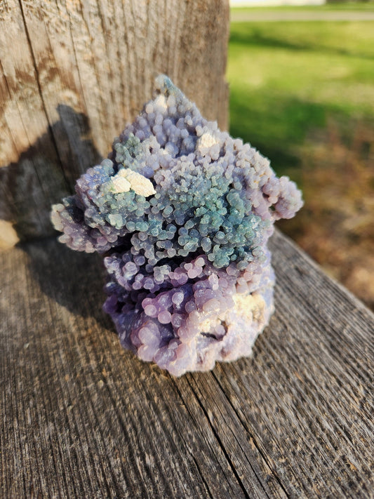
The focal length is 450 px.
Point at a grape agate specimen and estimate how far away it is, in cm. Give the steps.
Pixel: (180, 235)
Endpoints: (157, 79), (203, 370)
Apparent span = √((203 - 157)² + (370 - 79)²) = 295 px
Actual span ≈ 9.0 cm
Distance from the camera = focal length × actual span / apparent span = 450 × 9.0 / 295 = 13.7 cm
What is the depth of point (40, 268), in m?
0.186
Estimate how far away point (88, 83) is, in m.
0.168
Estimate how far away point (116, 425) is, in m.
0.137
